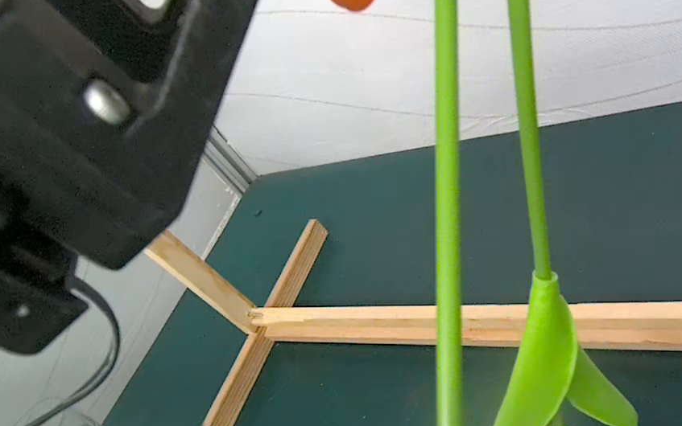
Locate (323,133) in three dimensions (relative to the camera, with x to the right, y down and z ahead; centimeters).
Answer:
(-1.6, -9.4, 75.0)

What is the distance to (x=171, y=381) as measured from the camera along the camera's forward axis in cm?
63.7

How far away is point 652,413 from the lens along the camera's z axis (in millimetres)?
309

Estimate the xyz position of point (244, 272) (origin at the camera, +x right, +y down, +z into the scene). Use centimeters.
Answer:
(-11.4, 7.3, 70.7)

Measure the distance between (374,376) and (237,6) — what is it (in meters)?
0.400

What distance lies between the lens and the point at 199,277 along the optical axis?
0.524m

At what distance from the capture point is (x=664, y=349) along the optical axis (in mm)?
326

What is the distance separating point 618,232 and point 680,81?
0.167 meters

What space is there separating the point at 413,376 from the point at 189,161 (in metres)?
0.369

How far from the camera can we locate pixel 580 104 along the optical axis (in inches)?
21.60

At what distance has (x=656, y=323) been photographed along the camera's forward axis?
12.32 inches

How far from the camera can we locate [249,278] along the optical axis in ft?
2.275

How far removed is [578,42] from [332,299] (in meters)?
0.340

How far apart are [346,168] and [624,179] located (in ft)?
1.235

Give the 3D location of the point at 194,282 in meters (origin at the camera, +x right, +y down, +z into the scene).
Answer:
(-0.128, 0.062, 0.522)

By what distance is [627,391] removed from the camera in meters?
0.328

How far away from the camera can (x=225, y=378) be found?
0.583 meters
